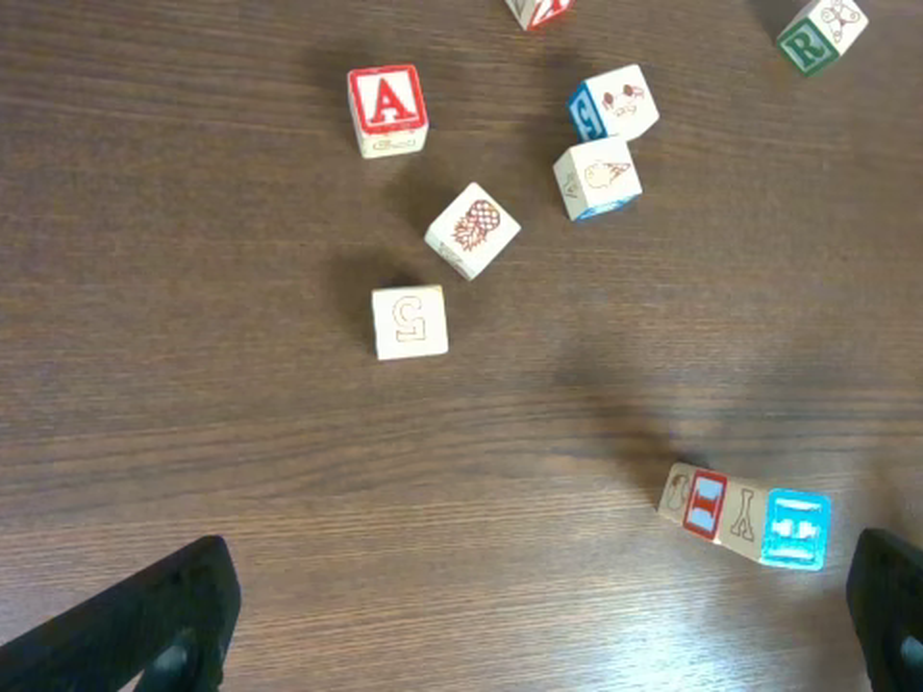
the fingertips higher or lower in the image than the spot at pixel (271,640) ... higher
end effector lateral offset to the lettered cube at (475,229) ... left by 3.2 centimeters
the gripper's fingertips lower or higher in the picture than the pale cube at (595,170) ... lower
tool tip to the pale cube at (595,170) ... 24.2 centimeters
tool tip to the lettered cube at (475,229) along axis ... 20.9 centimeters
